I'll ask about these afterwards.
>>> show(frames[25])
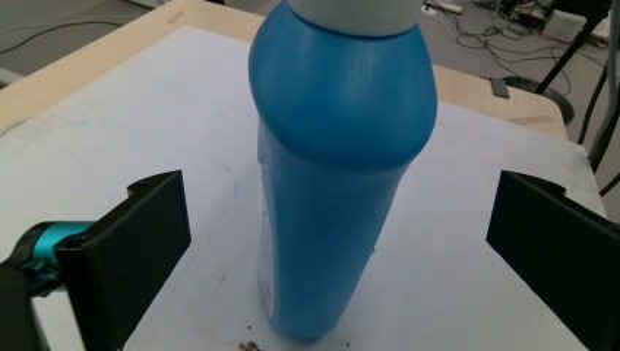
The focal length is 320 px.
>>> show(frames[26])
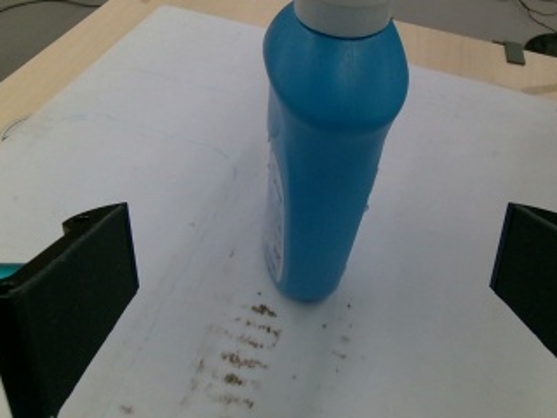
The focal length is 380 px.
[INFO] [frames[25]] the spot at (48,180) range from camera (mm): 238
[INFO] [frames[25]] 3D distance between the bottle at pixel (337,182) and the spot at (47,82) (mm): 399
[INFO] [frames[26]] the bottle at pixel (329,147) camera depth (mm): 137
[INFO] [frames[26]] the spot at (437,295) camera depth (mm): 255
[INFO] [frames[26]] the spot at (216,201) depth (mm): 294
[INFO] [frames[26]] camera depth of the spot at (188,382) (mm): 219
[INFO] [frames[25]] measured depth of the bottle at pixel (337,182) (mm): 81
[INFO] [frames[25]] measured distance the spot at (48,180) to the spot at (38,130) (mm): 63
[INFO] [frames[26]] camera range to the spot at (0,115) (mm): 364
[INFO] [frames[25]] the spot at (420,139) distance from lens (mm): 78
